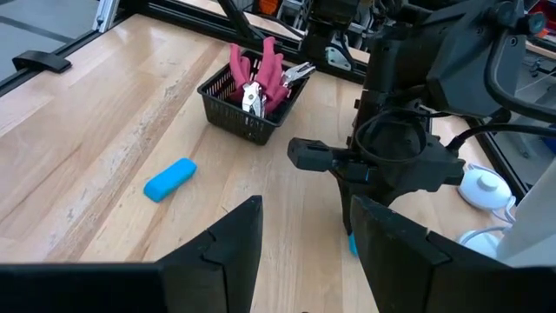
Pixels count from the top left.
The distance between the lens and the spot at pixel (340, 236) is 12.5 inches.
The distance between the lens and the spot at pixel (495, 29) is 7.3 inches.
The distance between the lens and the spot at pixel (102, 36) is 18.2 inches.
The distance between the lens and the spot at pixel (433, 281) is 2.3 inches.
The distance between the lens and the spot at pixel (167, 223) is 10.8 inches.
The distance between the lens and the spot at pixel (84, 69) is 15.6 inches.
